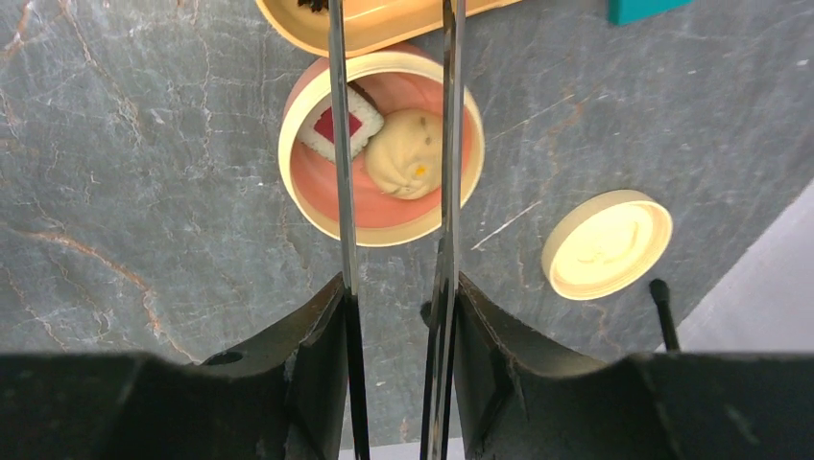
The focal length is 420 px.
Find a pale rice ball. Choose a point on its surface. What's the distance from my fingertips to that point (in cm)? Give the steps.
Where the fingertips would meet: pixel (400, 278), depth ≈ 15.0 cm
Pale rice ball: pixel (408, 153), depth ≈ 24.6 cm
Forward = object depth - fingertip depth = 24.6 - 15.0 = 9.6 cm
Right of the fingertips ≈ 0.4 cm
Down from the fingertips ≈ -6.3 cm
Straight-line distance = sqrt(forward^2 + right^2 + down^2) = sqrt(9.6^2 + 0.4^2 + (-6.3)^2) = 11.5 cm
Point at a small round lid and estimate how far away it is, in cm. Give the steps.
Pixel: (605, 244)
Edges: (551, 284), (659, 204)
Apparent span = sqrt((659 - 551)^2 + (284 - 204)^2) = 134 px
Actual span ≈ 11.4 cm
Distance = focal length * actual span / apparent span = 420 * 11.4 / 134 = 35.7 cm
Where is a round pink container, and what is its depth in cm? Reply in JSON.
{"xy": [317, 206], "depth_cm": 25.4}
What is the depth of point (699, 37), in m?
0.281
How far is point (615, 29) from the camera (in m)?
0.264
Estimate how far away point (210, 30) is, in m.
0.217
